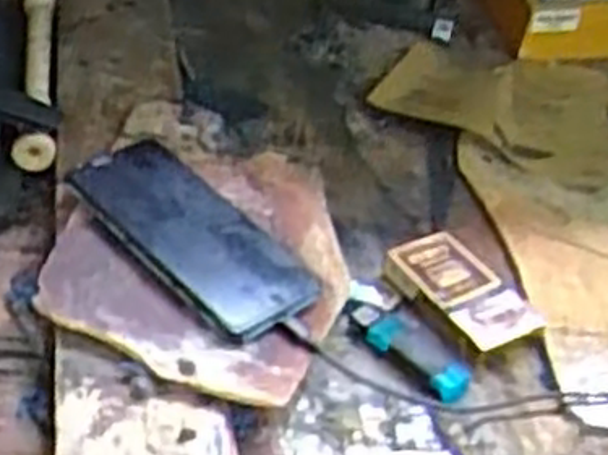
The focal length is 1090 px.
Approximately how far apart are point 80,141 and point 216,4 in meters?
0.262

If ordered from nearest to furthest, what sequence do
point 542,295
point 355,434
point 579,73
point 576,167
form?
point 355,434 < point 542,295 < point 576,167 < point 579,73

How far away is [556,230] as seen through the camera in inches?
30.67

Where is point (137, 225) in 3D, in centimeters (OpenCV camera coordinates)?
(-10.3, -0.1, 66.6)

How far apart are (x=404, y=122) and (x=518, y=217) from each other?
12.8 centimetres

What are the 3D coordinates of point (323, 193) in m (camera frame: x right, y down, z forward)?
(0.013, -0.023, 0.748)

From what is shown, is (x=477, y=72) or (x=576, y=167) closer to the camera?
(x=576, y=167)

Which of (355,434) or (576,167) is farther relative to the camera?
(576,167)

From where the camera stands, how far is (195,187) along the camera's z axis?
70.6 centimetres

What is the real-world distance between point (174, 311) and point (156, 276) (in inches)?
1.18

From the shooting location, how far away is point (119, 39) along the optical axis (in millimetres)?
840

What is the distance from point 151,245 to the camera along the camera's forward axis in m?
0.657

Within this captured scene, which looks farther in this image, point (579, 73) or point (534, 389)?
point (579, 73)

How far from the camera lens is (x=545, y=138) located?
0.847m

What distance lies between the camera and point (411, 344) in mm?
665

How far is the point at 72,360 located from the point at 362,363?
174mm

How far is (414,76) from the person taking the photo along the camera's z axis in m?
0.891

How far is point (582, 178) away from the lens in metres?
0.818

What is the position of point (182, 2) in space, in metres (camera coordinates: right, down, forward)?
(-0.109, -0.202, 0.972)

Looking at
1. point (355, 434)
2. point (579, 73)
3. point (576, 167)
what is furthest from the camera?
point (579, 73)

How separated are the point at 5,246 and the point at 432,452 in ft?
1.000

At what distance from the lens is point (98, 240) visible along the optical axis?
0.657m

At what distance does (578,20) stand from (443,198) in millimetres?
247
